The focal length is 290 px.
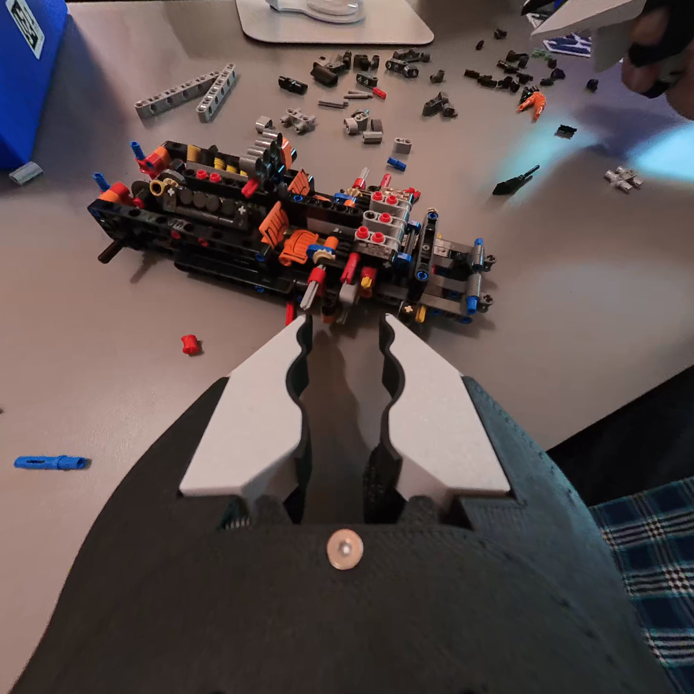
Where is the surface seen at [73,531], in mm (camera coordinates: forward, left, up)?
(114, 107, -72)

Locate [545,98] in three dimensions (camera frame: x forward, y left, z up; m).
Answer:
(0.317, -0.216, 0.271)

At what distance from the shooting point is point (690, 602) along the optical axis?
11.3 cm

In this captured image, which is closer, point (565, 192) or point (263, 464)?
point (263, 464)

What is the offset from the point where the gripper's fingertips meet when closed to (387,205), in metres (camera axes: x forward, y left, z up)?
(0.007, -0.022, 0.062)

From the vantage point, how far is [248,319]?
163mm

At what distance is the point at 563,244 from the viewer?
0.704 feet

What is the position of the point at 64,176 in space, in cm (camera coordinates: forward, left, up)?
(19.9, 19.3, 11.7)

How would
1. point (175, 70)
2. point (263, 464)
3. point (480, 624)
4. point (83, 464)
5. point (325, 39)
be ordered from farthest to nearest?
point (325, 39) > point (175, 70) > point (83, 464) > point (263, 464) > point (480, 624)

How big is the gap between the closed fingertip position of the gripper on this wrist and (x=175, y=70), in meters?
0.316

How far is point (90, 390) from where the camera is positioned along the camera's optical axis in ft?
0.453

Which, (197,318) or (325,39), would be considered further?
(325,39)

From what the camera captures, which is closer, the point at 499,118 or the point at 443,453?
the point at 443,453

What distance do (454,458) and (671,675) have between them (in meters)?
0.142

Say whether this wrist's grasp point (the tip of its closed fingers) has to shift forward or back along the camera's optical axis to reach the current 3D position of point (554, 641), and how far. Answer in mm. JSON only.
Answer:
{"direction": "back", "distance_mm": 112}

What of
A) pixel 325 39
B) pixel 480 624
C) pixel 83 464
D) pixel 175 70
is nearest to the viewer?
pixel 480 624

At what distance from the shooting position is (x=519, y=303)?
186 millimetres

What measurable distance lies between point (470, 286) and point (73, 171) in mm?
275

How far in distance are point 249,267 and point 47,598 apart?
155 mm

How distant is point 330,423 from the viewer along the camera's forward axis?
0.142 metres

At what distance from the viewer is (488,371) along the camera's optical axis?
16.3cm

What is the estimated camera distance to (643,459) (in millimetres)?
150

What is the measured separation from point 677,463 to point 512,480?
0.152m

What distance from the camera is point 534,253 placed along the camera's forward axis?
0.208 meters

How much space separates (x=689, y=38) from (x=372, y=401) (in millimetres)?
332

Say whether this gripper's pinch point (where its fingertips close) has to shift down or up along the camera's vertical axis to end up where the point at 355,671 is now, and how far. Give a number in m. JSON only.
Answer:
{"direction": "down", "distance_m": 0.057}

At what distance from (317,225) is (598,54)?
27.5 centimetres
